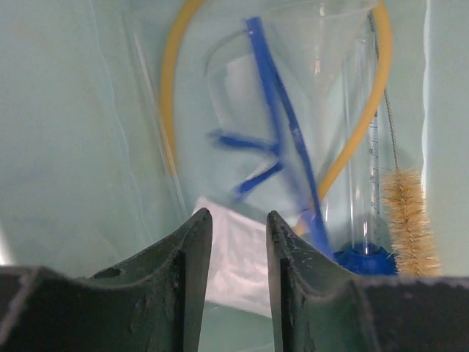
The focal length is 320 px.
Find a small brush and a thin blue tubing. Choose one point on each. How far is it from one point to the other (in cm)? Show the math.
Small brush: at (406, 213), depth ≈ 20.5 cm
Thin blue tubing: at (294, 131), depth ≈ 22.0 cm
Difference in the image plane ≈ 8.9 cm
Depth difference = 22.0 − 20.5 = 1.5 cm
Total distance = √(difference in the image plane² + depth difference²) = √(8.9² + 1.5²) = 9.0 cm
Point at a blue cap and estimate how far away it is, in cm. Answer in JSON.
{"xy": [363, 258], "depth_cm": 22.6}
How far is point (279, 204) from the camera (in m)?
0.235
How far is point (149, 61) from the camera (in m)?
0.191
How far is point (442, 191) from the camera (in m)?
0.200
